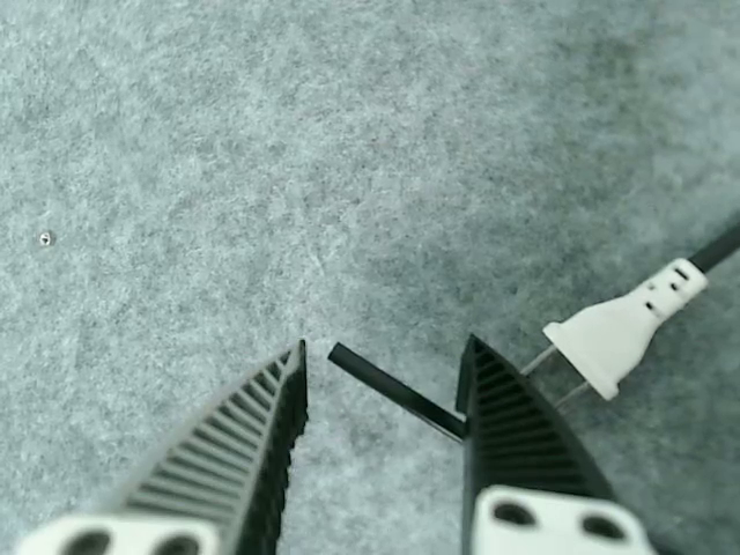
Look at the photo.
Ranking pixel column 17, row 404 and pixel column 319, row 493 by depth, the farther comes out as pixel column 17, row 404.
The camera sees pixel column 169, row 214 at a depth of 7 inches.
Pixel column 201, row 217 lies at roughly 7 inches from the camera.
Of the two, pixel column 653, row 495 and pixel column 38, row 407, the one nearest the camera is pixel column 653, row 495.
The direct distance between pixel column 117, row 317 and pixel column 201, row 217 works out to 2 inches.
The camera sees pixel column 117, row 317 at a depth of 7 inches.
